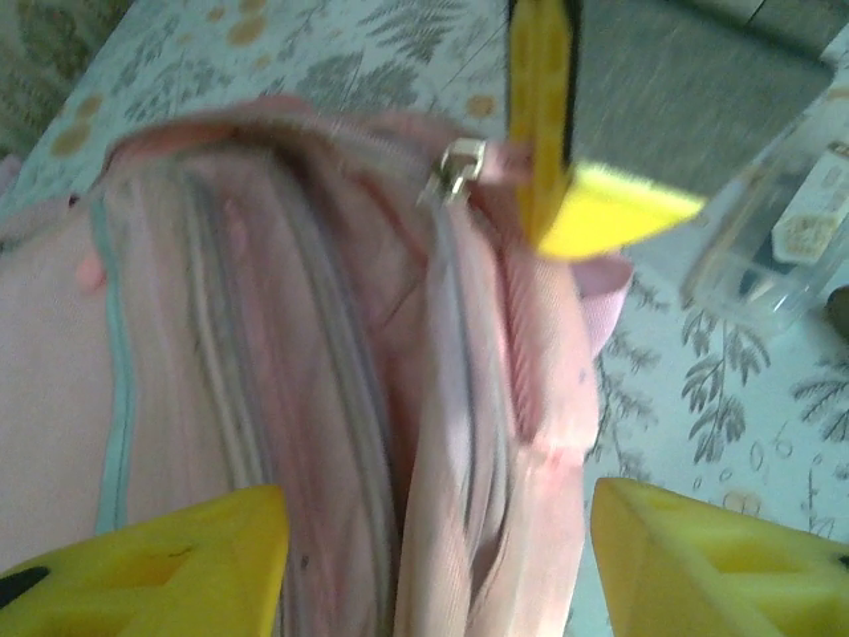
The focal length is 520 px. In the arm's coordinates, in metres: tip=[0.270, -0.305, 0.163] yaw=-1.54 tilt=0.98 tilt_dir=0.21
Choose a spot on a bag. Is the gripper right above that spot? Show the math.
Bag: pixel (373, 335)
Where the gripper would land: (467, 525)
Error right in the picture ≈ -0.029 m
Error up in the picture ≈ 0.058 m
Picture right, in the arm's axes = (cos(yaw), sin(yaw)) = (cos(-1.54), sin(-1.54)) = (0.031, -1.000)
Picture up, in the arm's axes = (-sin(yaw), cos(yaw)) = (1.000, 0.031)
Move = error right * picture right + error up * picture up = -0.029 * (0.031, -1.000) + 0.058 * (1.000, 0.031) = (0.057, 0.031) m
Goal = tip + move = (0.270, -0.305) + (0.057, 0.031) = (0.327, -0.274) m
Distance to move = sqrt(0.057^2 + 0.031^2) = 0.065 m
Lined up (within 0.02 m)? 0.065 >= 0.02, so no
